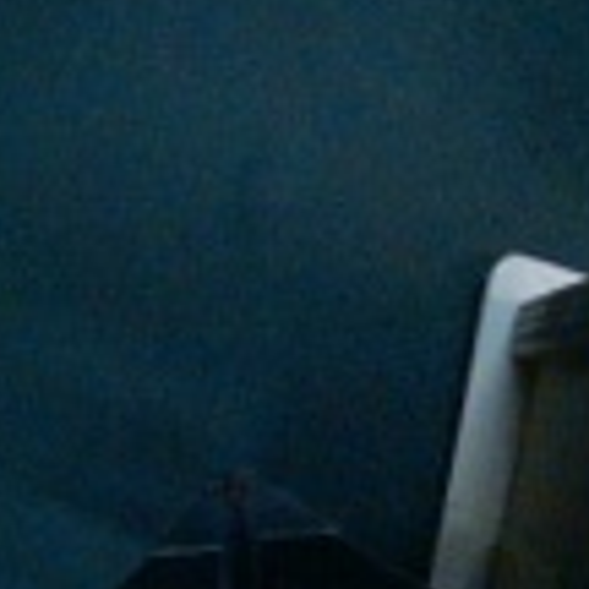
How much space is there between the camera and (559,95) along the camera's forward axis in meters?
0.228

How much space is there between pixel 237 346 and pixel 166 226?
30 mm

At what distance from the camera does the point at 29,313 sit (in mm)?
223

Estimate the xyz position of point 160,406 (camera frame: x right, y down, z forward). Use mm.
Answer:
(-35, 22, 223)

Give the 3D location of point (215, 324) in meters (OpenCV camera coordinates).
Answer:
(-0.021, 0.006, 0.224)

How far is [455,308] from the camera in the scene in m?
0.226

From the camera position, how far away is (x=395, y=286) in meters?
0.224

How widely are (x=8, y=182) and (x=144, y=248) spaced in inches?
1.54

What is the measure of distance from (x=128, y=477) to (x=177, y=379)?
24mm

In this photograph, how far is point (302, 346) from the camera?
224 millimetres

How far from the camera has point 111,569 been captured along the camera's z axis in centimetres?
22.1

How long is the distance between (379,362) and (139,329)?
0.063 metres

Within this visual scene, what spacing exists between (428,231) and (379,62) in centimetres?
3.5

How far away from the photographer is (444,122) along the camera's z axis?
227mm

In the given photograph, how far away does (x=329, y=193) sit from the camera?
0.225m

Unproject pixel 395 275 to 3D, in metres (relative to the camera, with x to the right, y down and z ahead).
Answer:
(0.025, -0.003, 0.224)

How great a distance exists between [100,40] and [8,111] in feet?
0.094

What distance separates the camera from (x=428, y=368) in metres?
0.225
